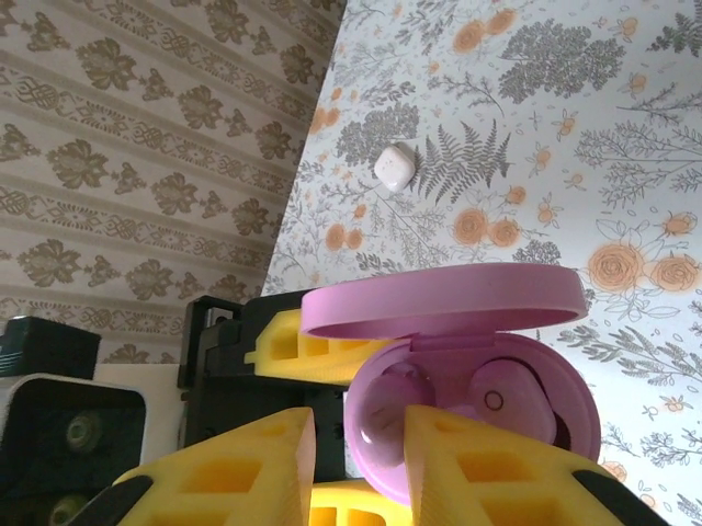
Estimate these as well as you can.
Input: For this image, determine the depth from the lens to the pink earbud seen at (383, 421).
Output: 4 inches.
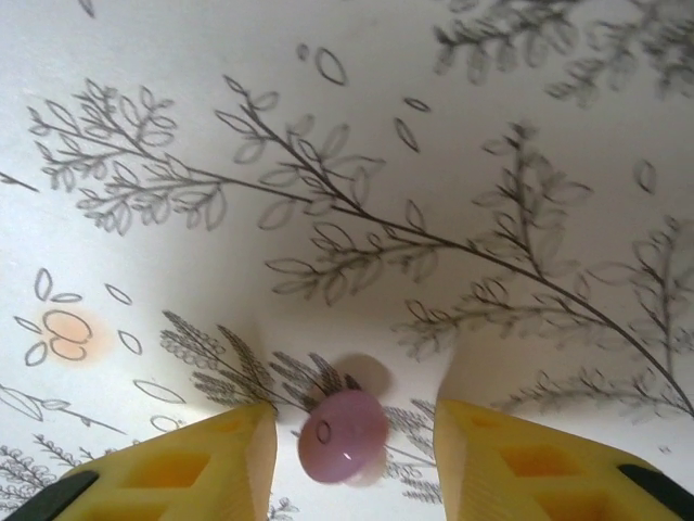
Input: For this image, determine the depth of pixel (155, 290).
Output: 3 inches.
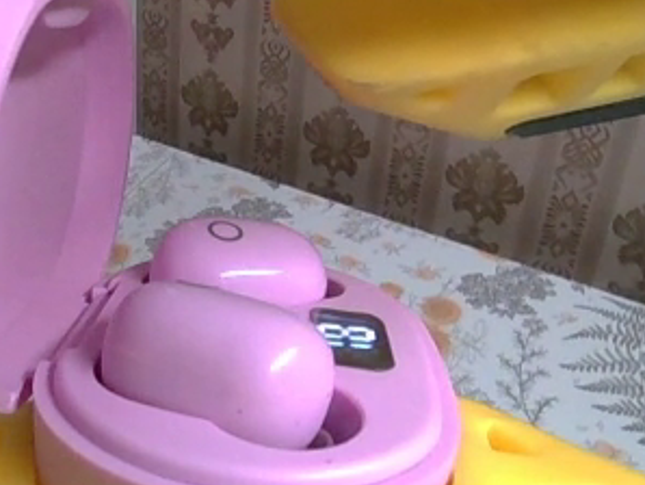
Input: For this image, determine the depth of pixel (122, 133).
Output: 4 inches.
